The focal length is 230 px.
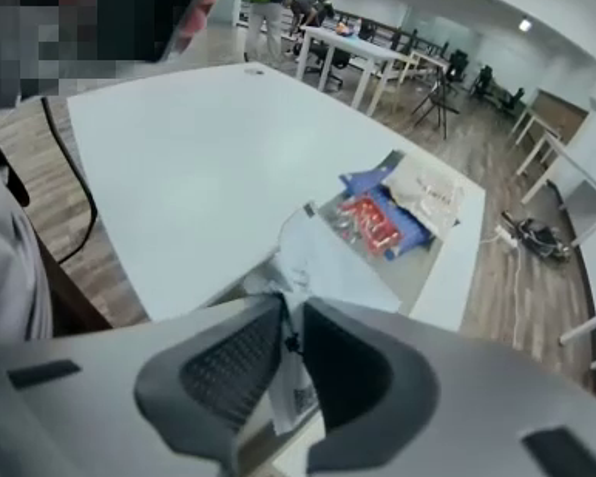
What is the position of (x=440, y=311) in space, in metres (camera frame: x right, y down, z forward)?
(0.163, 0.090, 0.251)

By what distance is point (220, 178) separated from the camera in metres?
0.295

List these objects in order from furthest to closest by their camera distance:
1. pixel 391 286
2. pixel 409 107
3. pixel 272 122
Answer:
pixel 409 107 > pixel 272 122 > pixel 391 286

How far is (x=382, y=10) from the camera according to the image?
12.117ft

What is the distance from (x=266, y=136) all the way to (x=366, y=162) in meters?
0.186

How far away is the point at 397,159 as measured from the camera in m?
0.283

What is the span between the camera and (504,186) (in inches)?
83.47

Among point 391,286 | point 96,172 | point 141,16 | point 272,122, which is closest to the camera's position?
point 141,16

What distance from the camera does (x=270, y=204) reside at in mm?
289

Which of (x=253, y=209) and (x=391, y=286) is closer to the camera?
(x=391, y=286)

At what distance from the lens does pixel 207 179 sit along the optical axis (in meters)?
0.288

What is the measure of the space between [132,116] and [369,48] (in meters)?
2.177

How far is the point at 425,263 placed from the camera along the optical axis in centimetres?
19.6

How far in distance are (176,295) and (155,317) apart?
27mm

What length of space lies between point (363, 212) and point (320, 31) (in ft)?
7.821

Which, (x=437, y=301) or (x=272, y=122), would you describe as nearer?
(x=437, y=301)

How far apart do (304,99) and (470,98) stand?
7377 millimetres

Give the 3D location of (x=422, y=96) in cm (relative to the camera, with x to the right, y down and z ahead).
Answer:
(232.5, -248.9, 344.3)

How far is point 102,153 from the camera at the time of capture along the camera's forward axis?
0.874ft

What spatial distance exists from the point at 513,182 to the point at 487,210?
1.195 metres

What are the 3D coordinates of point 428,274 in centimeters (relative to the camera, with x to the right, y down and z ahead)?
(11.1, 3.4, 19.0)

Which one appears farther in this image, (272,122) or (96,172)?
(272,122)

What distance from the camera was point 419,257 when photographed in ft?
0.652
